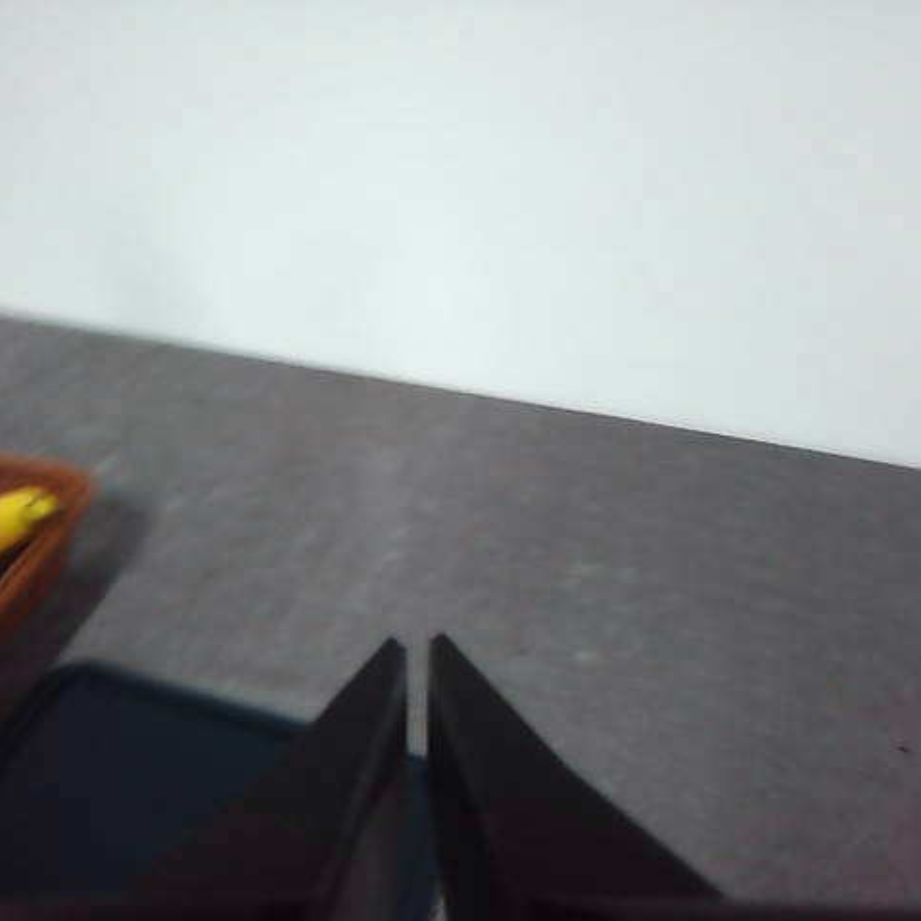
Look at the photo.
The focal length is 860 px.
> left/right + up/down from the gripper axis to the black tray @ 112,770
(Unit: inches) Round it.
The gripper should go 7 inches to the left and 11 inches down.
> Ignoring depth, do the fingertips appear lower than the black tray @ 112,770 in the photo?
No.
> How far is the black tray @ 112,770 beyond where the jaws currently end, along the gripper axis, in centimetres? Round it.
Estimated 29 centimetres.
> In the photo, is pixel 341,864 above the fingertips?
No.
